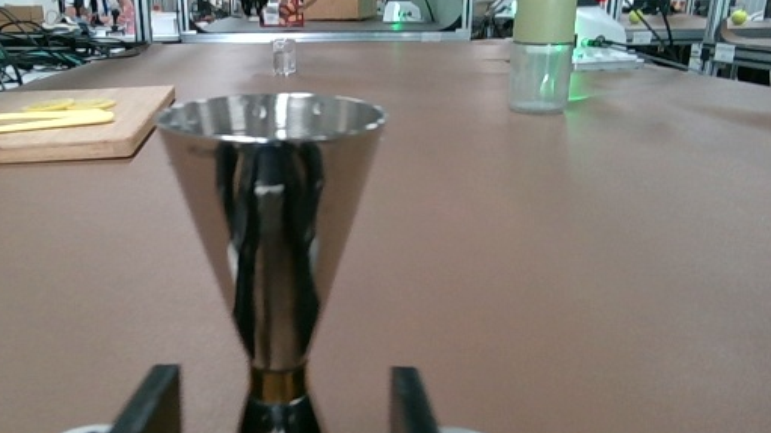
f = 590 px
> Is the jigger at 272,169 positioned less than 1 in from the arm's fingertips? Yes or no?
No
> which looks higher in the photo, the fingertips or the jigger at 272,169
The jigger at 272,169
